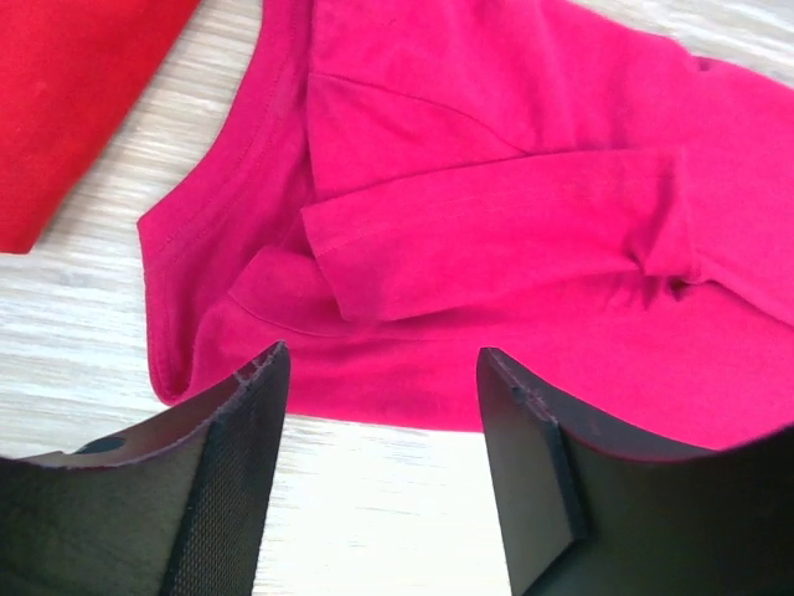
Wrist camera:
**Question:** If this photo were rotated 360 degrees, which side would the cloth located at column 78, row 58 be on, left or right?
**Answer:** left

**Question:** From the viewpoint of someone looking out from the camera, is the cloth located at column 78, row 58 on their left or right?
**Answer:** left

